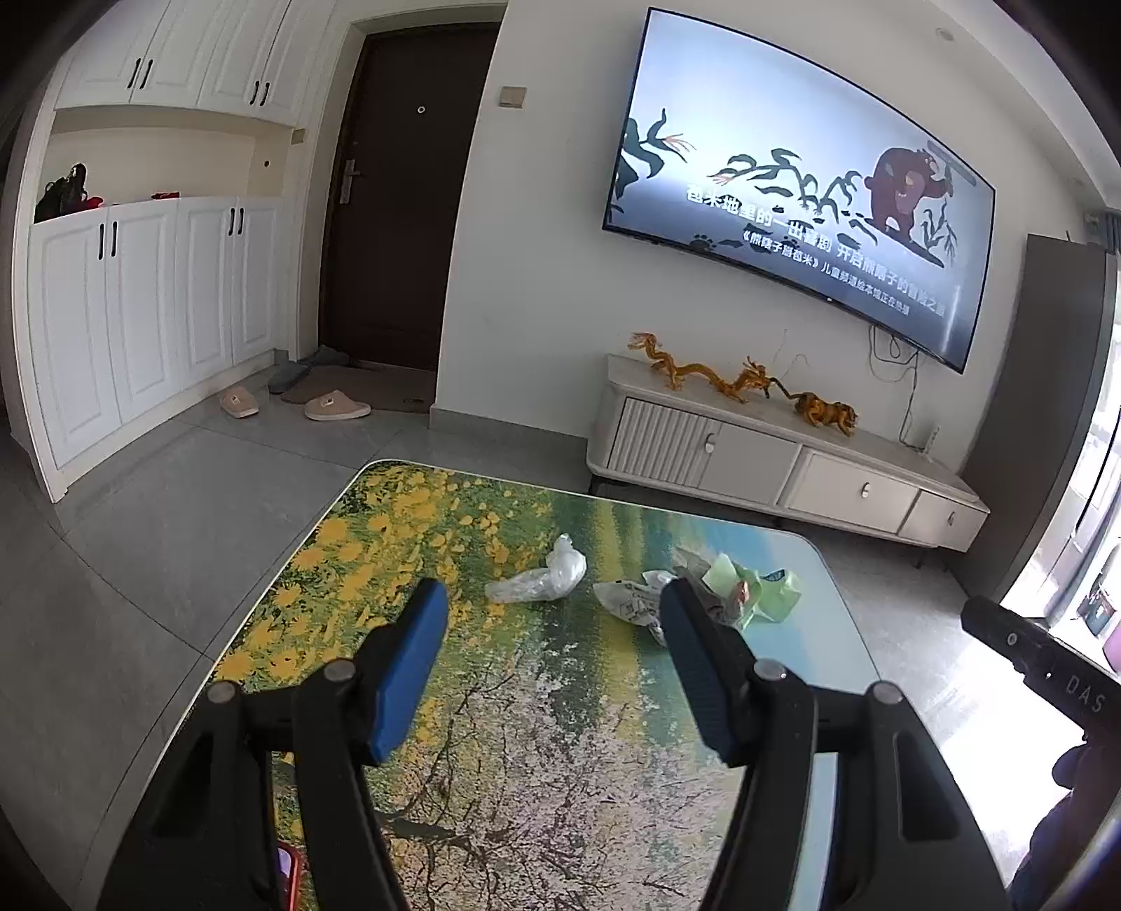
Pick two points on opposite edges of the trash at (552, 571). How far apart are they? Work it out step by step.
Actual size ~ 7.7 cm
Endpoints: (507, 602), (581, 553)
Apparent size = sqrt((581 - 507)**2 + (602 - 553)**2) = 89 px
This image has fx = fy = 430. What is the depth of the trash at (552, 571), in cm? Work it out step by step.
Depth = focal length * actual size / apparent size = 430 * 7.7 / 89 = 37.2 cm
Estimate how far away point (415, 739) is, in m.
0.227
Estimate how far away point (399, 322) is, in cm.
201.1
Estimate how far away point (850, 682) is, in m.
0.304
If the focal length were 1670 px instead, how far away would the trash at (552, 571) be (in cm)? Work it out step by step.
Depth = focal length * actual size / apparent size = 1670 * 7.7 / 89 = 144.5 cm
